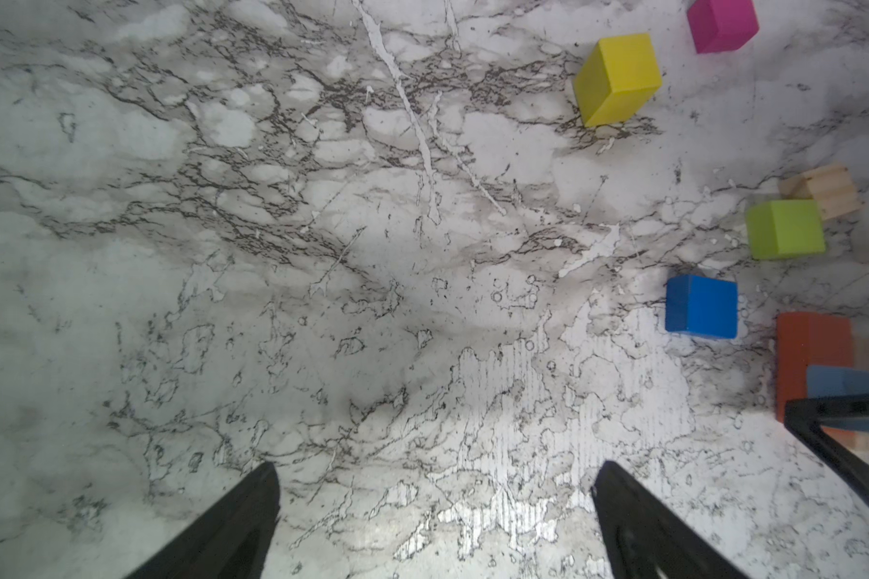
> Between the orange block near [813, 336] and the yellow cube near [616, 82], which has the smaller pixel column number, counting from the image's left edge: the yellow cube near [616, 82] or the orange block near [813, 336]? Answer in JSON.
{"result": "the yellow cube"}
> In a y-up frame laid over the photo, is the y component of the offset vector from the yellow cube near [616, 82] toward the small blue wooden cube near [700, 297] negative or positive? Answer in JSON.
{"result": "negative"}
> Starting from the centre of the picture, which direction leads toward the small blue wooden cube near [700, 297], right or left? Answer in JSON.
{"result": "right"}
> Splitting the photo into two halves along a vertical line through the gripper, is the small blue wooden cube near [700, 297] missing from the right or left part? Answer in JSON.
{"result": "left"}
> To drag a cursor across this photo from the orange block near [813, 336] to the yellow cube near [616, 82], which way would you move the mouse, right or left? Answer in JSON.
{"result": "left"}
